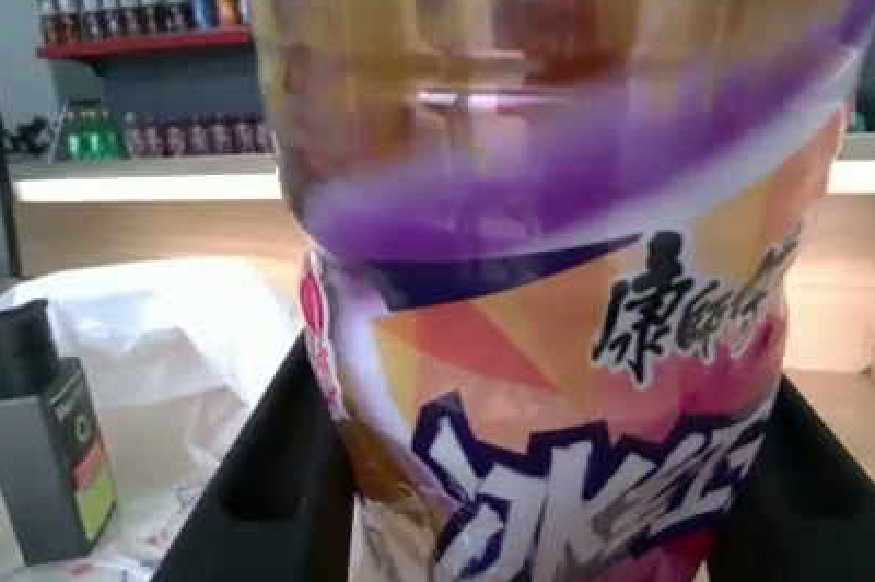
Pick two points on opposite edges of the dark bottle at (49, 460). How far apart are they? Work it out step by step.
Physical size ≈ 15.1 cm
Opposite edges: (4, 312), (79, 556)
Size in the image = √((79 - 4)² + (556 - 312)²) = 255 px
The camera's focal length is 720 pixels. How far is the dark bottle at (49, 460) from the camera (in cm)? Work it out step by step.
Depth = focal length · physical size / size in the image = 720 · 15.1 / 255 = 42.6 cm
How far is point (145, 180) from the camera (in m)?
0.524
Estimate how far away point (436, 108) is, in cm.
6.6
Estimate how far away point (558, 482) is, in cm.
8.2
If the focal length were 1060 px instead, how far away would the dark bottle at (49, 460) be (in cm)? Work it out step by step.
Depth = focal length · physical size / size in the image = 1060 · 15.1 / 255 = 62.8 cm
